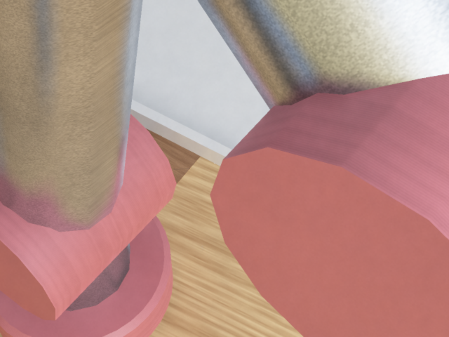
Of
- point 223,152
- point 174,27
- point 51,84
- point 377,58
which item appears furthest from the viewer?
point 174,27

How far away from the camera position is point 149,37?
0.741 m

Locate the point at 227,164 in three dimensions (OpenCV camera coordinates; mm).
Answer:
(1, -1, 226)

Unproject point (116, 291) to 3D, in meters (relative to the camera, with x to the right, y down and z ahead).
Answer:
(-0.067, 0.076, 0.583)

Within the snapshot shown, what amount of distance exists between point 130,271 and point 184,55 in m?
0.209

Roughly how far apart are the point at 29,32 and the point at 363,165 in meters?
0.175

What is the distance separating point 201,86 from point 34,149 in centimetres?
31.5

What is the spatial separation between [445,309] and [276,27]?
7.3 centimetres

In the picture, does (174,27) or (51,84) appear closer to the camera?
(51,84)

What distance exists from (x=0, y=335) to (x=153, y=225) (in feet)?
0.396

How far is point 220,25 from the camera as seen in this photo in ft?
0.749

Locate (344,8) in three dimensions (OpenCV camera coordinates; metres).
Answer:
(0.026, -0.034, 0.203)

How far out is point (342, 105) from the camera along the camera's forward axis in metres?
0.209

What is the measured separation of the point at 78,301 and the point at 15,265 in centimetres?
8.6

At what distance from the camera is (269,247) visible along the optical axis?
0.795ft

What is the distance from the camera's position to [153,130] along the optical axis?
692mm

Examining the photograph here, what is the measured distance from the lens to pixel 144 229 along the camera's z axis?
607 mm

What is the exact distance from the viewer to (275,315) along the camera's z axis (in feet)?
2.008

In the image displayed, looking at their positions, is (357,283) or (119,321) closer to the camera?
(357,283)

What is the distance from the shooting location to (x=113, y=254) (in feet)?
1.730

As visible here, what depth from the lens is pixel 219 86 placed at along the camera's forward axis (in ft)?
2.340

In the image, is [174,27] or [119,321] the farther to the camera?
[174,27]

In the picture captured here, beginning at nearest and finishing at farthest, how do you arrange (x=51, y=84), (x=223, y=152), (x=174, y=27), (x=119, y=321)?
(x=51, y=84) < (x=119, y=321) < (x=223, y=152) < (x=174, y=27)
